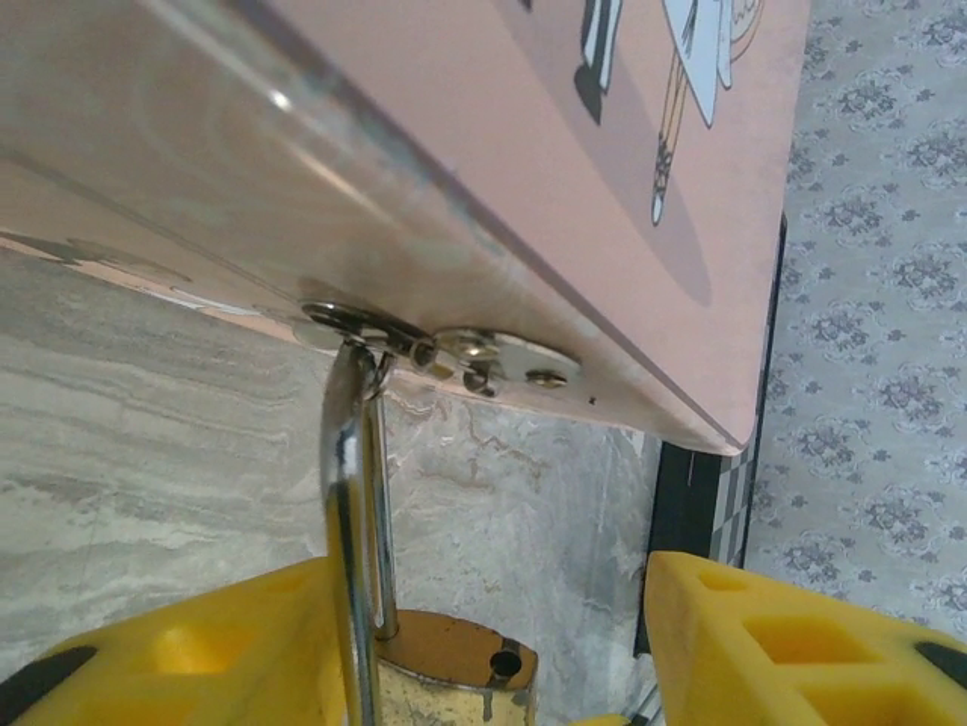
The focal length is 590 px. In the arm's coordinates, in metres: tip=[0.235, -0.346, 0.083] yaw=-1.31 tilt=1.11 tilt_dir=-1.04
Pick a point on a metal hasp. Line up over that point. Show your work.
Metal hasp: pixel (438, 350)
Where the gripper would land: (211, 496)
Gap right in the image: about -0.010 m (measured parallel to the ground, though from here the point appears right of the landing spot)
Gap up in the image: about 0.039 m
Image right, in the arm's axes = (cos(yaw), sin(yaw)) = (cos(-1.31), sin(-1.31)) = (0.258, -0.966)
Image up, in the arm's axes = (-sin(yaw), cos(yaw)) = (0.966, 0.258)
Move = gap right * image right + gap up * image up = -0.010 * (0.258, -0.966) + 0.039 * (0.966, 0.258) = (0.035, 0.020) m
Goal = tip + move = (0.235, -0.346) + (0.035, 0.020) = (0.270, -0.326) m
Distance to move = sqrt(0.035^2 + 0.020^2) = 0.040 m
Already lined up (within 0.02 m)? 0.040 >= 0.02, so no
